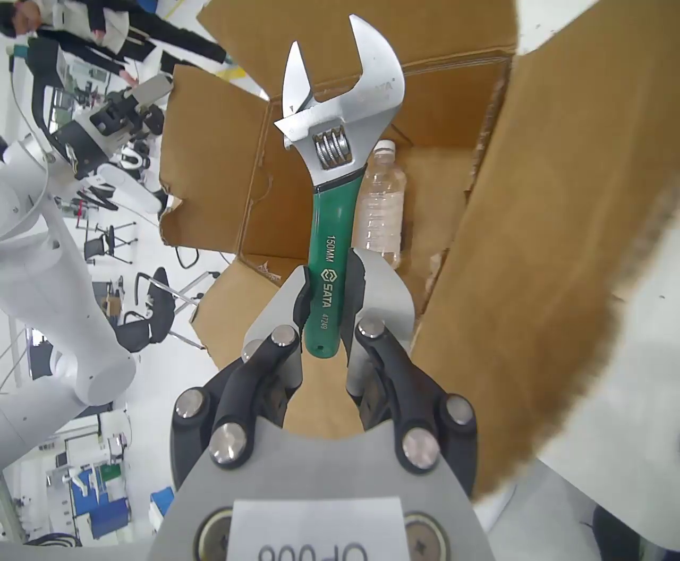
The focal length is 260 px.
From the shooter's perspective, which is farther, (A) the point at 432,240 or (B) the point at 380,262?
(A) the point at 432,240

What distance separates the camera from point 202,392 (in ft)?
0.237

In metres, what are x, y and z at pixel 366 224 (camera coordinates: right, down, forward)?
(0.059, -0.071, 0.377)

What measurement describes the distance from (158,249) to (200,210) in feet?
11.489

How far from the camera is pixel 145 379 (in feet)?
11.522

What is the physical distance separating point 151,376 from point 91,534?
10.184 feet

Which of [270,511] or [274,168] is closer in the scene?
[270,511]

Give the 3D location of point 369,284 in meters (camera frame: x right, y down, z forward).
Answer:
(0.017, 0.005, 0.101)

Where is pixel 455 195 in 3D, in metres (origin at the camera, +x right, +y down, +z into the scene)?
(0.168, -0.100, 0.321)

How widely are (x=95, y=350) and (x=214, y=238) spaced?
0.263 metres

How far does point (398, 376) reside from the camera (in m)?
0.072

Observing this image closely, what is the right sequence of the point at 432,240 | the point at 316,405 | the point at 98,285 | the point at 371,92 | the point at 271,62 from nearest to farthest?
the point at 371,92 < the point at 316,405 < the point at 271,62 < the point at 432,240 < the point at 98,285

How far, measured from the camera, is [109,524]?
3733 millimetres

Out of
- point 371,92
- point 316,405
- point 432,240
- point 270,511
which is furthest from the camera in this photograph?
point 432,240

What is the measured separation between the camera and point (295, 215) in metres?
0.444

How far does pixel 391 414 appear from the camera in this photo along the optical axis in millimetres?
66

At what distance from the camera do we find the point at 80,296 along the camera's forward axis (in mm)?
347

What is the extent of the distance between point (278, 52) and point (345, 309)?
28.9 centimetres

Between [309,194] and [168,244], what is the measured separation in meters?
0.233

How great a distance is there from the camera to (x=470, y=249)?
0.163m

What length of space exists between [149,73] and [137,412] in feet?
14.057

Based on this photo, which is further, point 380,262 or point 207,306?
point 207,306

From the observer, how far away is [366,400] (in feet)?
0.278
